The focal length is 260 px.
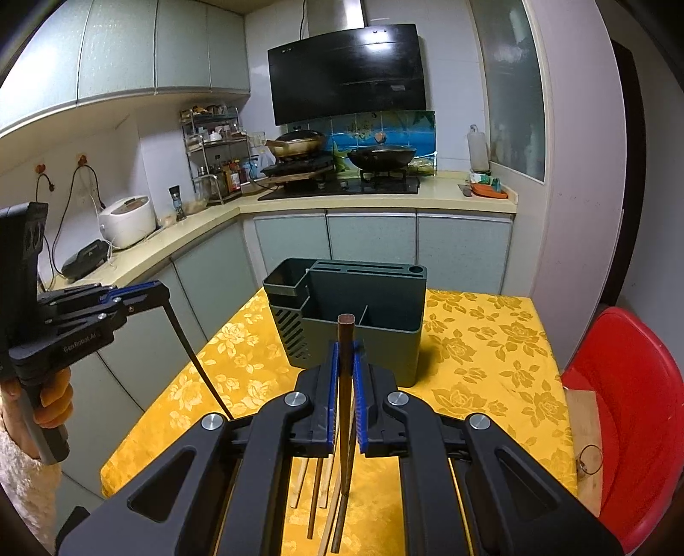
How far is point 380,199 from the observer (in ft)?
3.114

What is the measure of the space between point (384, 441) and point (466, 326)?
1.485ft

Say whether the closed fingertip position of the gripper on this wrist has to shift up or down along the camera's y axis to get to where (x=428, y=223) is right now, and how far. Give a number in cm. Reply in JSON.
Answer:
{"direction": "up", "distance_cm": 26.4}

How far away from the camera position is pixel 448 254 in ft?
3.209

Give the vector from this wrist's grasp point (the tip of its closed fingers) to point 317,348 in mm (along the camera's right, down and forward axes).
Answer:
(-36, 57, 246)

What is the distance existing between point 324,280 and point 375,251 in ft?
2.418

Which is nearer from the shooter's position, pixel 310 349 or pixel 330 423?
pixel 330 423

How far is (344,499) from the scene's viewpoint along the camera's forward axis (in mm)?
213

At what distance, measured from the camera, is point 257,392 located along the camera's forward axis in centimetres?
37.7

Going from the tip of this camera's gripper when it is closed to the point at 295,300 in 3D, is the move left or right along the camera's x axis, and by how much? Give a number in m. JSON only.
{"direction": "left", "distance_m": 0.062}

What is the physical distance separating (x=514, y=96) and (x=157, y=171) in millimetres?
1634

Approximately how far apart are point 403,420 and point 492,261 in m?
1.048

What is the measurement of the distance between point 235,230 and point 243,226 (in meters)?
0.056

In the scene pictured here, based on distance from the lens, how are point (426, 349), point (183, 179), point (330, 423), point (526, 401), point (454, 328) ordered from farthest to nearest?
point (183, 179) → point (454, 328) → point (426, 349) → point (526, 401) → point (330, 423)

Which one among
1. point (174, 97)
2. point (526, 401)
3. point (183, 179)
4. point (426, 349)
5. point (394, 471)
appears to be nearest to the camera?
point (394, 471)

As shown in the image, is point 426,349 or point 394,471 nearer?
point 394,471

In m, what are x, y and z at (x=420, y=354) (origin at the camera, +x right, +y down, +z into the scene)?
(0.131, 0.117, 0.416)

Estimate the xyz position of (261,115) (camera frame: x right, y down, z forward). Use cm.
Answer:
(-51.4, -108.2, 138.8)

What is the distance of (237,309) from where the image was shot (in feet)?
3.983

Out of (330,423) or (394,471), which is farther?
(394,471)

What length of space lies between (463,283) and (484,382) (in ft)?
2.475

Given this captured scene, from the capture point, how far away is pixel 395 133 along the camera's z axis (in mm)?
1264

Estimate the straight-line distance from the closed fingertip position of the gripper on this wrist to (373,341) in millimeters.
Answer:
206

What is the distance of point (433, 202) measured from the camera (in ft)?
2.931

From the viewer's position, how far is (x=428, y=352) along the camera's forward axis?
41.5 cm

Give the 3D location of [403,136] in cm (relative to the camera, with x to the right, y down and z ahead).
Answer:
(34.2, -81.4, 126.1)

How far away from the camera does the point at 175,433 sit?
11.82 inches
